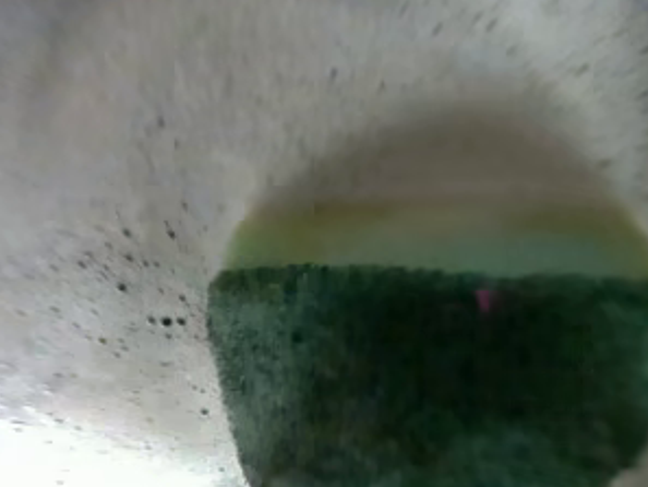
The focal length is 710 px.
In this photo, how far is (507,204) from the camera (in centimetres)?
10.1

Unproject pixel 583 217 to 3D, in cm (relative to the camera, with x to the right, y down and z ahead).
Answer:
(3.8, -0.4, 9.9)

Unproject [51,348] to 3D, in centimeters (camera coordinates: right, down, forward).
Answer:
(-4.1, 1.6, 11.6)

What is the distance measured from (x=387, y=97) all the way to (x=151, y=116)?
0.033m

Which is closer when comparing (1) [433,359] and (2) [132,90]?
(1) [433,359]

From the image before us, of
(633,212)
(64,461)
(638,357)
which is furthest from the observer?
(64,461)

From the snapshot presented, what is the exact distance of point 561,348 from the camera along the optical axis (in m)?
0.076

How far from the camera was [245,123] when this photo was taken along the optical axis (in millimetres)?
105

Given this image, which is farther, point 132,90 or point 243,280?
point 132,90

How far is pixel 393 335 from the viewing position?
3.10 inches

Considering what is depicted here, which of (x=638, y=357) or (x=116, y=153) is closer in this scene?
(x=638, y=357)

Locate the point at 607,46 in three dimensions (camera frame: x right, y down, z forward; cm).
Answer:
(3.9, -2.7, 9.5)

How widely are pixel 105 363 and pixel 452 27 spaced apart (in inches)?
2.83

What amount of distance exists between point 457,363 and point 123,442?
0.063 meters

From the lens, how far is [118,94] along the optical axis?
0.107 m

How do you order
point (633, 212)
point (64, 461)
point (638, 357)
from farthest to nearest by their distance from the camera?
point (64, 461), point (633, 212), point (638, 357)

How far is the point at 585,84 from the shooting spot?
9.6 cm

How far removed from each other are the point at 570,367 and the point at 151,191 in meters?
0.065

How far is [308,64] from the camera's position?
0.102 meters

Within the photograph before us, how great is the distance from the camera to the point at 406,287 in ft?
0.254

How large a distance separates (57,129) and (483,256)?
0.211 feet

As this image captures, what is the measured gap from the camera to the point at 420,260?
3.17 inches

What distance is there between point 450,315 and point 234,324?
0.083ft
